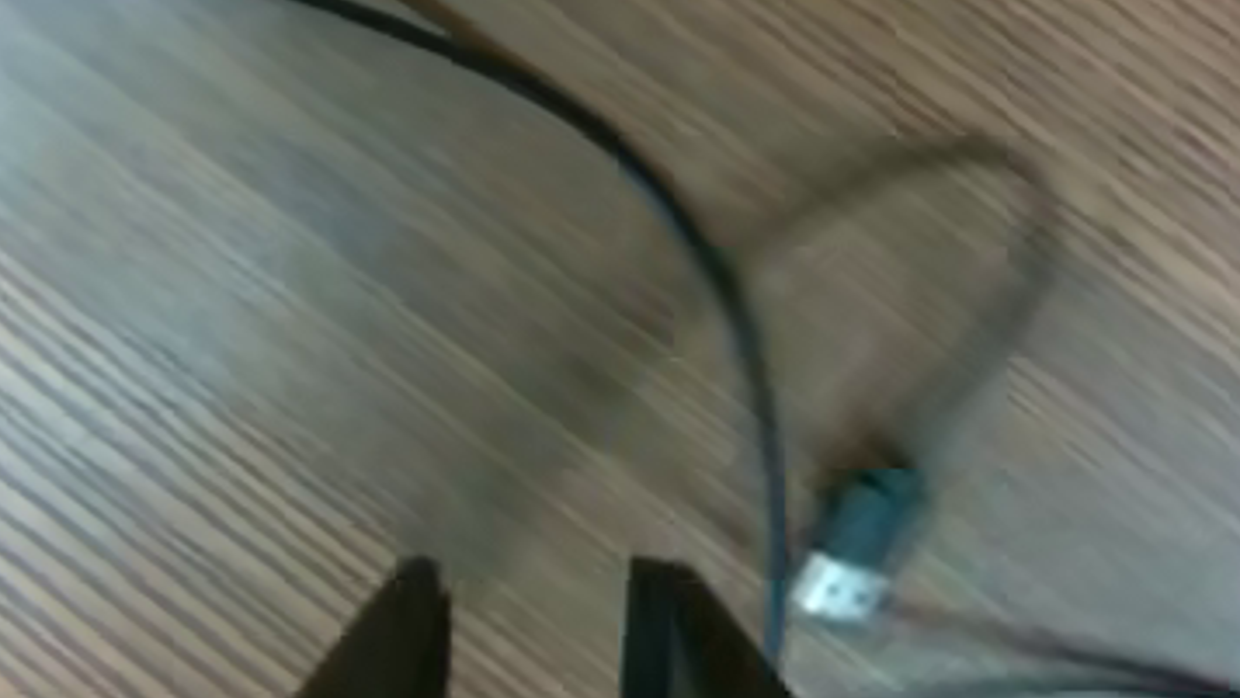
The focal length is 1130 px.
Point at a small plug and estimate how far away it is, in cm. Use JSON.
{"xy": [877, 505], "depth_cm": 20.5}
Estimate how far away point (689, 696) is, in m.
0.071
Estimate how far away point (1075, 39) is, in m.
0.184
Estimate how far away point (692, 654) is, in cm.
7.5
